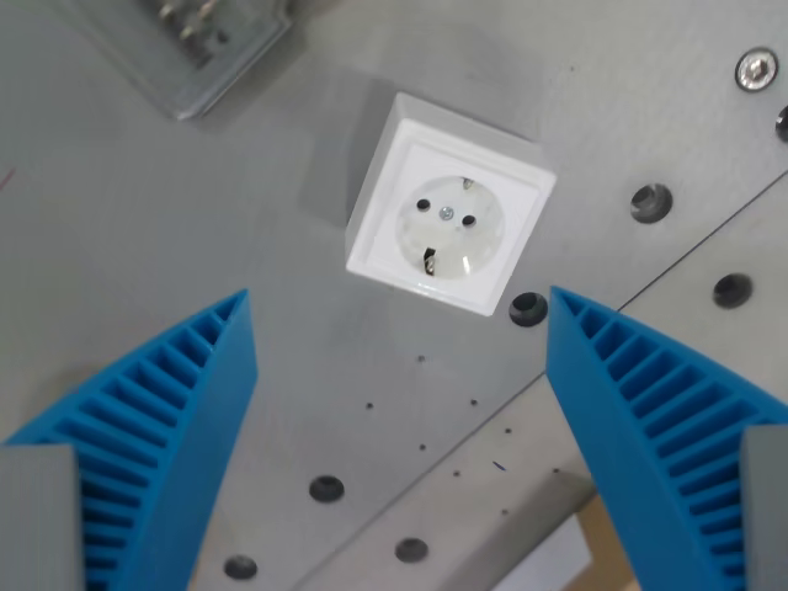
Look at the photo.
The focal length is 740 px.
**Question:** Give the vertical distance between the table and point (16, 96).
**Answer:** about 0.0 in

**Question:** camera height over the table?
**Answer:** about 12.2 in

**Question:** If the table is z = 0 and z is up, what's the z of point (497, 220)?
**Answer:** about 1.8 in

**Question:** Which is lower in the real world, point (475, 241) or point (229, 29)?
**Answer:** point (229, 29)

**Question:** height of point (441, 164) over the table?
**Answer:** about 1.9 in

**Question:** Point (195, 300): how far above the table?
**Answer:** about 0.0 in

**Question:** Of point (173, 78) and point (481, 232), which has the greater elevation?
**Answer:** point (481, 232)

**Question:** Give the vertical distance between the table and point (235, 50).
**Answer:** about 0.6 in

